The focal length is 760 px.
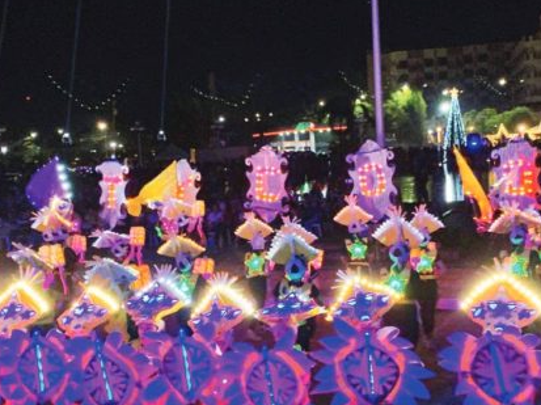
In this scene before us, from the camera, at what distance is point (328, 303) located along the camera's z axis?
12.2m

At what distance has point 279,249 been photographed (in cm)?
849

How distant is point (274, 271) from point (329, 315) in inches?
104

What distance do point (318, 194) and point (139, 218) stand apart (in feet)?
14.7

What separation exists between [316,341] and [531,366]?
18.1ft

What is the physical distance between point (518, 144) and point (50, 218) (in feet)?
25.4

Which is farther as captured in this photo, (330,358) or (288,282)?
(288,282)

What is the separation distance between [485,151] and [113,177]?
42.9ft

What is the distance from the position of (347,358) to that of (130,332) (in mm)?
3358

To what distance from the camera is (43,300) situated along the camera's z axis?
284 inches

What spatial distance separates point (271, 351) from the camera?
5.33 meters

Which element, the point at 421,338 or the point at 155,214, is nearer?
the point at 421,338

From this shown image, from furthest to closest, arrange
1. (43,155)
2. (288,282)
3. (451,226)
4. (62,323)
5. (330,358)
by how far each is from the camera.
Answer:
(43,155) > (451,226) > (288,282) > (62,323) > (330,358)

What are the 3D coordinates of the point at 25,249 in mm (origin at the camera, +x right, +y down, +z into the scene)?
(-3609, 695, 11299)

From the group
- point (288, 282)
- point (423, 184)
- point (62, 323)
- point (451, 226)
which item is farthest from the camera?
point (423, 184)

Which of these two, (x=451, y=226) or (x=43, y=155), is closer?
(x=451, y=226)

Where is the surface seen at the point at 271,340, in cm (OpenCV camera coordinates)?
(2, 182, 1013)

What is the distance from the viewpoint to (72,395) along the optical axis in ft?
18.7

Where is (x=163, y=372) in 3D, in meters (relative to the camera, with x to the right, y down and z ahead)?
(-0.78, 1.23, 5.53)

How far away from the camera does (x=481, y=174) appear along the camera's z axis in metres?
21.9

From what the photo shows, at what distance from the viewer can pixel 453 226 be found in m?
15.3

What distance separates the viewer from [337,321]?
5332 millimetres

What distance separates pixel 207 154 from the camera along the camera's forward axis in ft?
102
